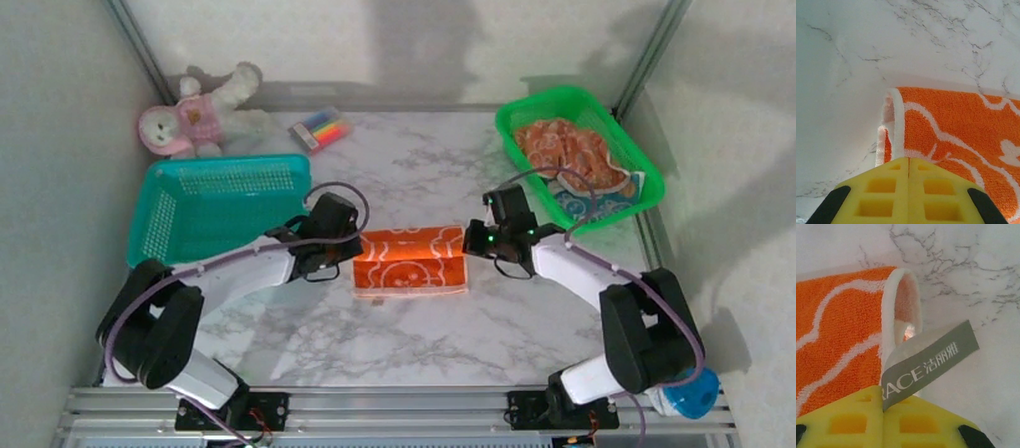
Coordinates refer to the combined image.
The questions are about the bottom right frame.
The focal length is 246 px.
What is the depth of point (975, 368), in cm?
13.2
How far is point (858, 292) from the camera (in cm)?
13.2
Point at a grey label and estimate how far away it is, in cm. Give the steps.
Position in the image: (931, 366)
Endpoints: (909, 339), (935, 379)
Apparent span = sqrt((935 - 909)^2 + (379 - 339)^2) = 48 px
Real span ≈ 1.4 cm
Distance = focal length * real span / apparent span = 246 * 1.4 / 48 = 7.2 cm
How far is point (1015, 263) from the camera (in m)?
0.126
